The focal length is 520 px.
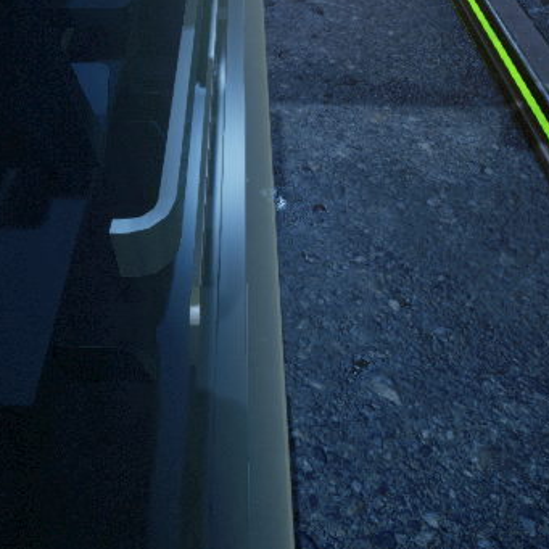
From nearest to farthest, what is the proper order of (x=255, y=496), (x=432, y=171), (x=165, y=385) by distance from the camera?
(x=165, y=385)
(x=255, y=496)
(x=432, y=171)

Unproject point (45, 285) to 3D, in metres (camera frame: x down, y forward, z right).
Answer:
(0.03, 1.65, -0.75)

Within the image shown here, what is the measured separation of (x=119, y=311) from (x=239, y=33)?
279 cm

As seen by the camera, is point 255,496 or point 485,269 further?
point 485,269

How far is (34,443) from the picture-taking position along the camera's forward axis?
319cm

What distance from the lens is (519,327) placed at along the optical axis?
6797 millimetres

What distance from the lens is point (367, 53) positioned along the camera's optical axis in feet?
32.0

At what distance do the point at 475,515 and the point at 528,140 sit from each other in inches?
229

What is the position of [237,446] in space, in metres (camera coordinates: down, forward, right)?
(0.78, 2.57, -0.19)

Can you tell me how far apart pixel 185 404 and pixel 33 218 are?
1926mm

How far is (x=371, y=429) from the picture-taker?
235 inches

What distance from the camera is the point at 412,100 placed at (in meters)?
9.05

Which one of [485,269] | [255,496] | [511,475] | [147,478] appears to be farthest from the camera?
[485,269]

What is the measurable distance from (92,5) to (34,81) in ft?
3.40

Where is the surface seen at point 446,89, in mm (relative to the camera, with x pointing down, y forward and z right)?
(-3408, 9292, 3107)

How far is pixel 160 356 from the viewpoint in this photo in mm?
3552

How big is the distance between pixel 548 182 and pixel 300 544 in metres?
6.22

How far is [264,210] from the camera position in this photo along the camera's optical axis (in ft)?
24.4

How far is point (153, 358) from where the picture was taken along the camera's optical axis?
3159 mm

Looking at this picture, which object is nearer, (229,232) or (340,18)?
(229,232)

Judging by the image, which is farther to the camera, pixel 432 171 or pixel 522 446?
pixel 432 171

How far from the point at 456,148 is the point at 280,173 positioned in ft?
9.59

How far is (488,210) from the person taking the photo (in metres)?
7.79
